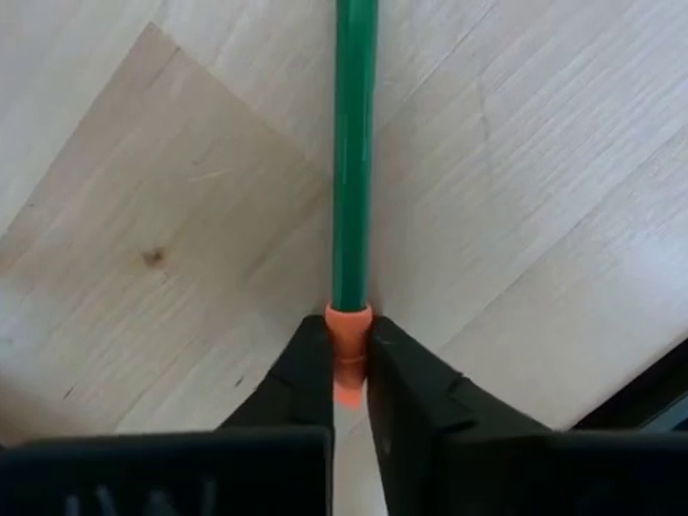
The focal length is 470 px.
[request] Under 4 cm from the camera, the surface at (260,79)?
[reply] No.
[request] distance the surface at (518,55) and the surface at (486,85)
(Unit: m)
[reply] Taking depth into account, the surface at (518,55) and the surface at (486,85) are 0.008 m apart.
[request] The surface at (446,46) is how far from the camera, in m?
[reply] The distance from the camera to the surface at (446,46) is 0.092 m.
